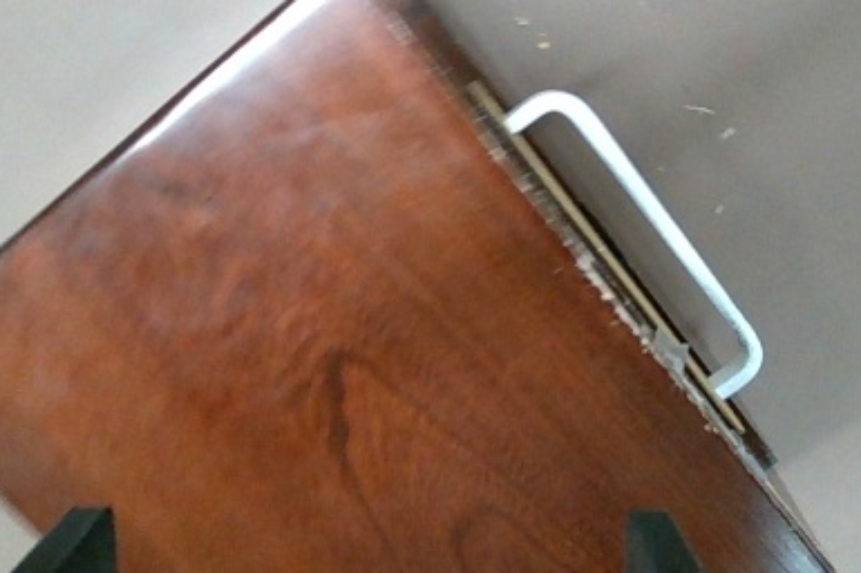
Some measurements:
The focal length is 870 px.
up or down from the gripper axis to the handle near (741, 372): down
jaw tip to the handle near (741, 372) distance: 32.5 centimetres
